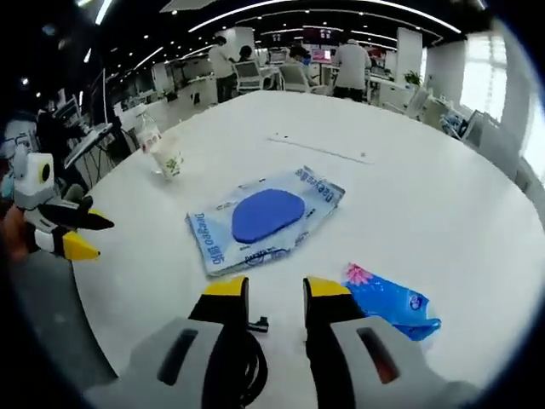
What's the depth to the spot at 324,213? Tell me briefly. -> 242 millimetres.
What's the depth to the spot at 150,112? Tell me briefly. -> 1417 millimetres.
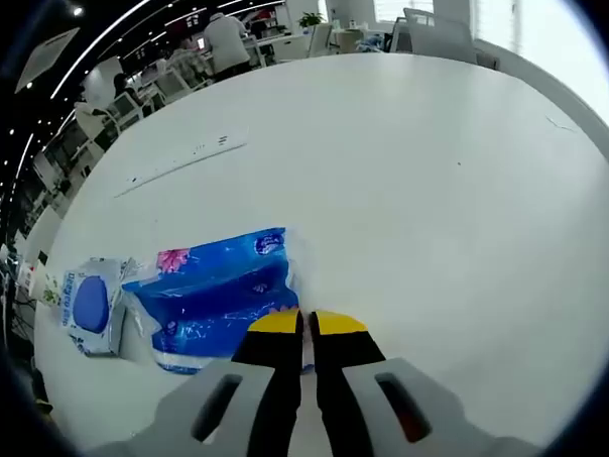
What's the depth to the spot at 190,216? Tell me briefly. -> 226 millimetres.
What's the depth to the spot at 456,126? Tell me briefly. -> 247 millimetres.
